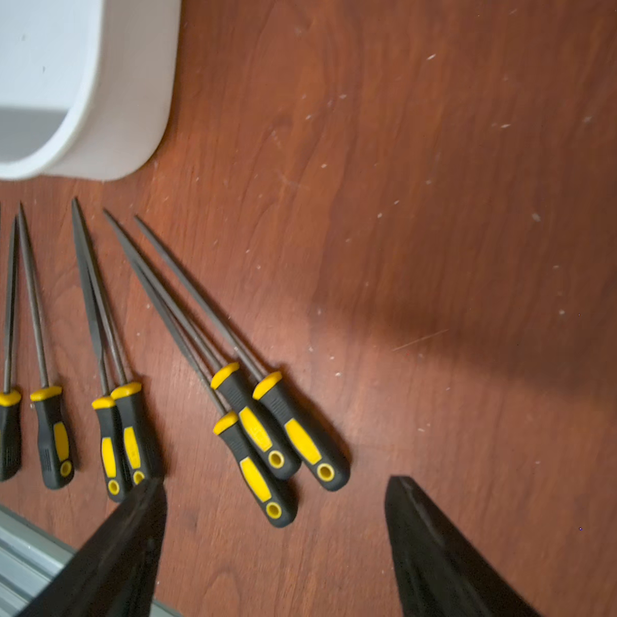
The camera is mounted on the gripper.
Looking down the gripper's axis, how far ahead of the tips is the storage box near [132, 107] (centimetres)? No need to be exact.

11 centimetres or so.

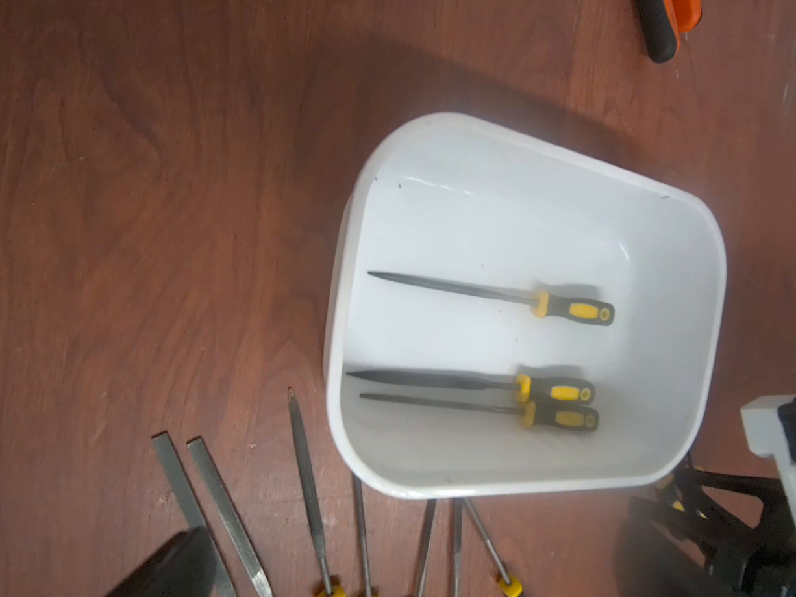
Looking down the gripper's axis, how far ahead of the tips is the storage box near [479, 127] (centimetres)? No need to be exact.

15 centimetres or so.

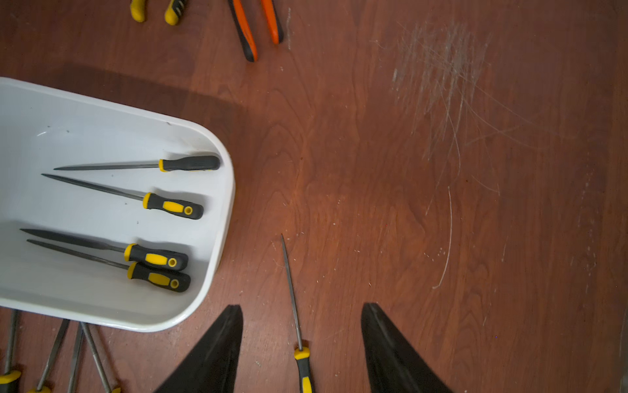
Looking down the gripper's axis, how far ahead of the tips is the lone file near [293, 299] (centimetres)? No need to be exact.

11 centimetres or so.

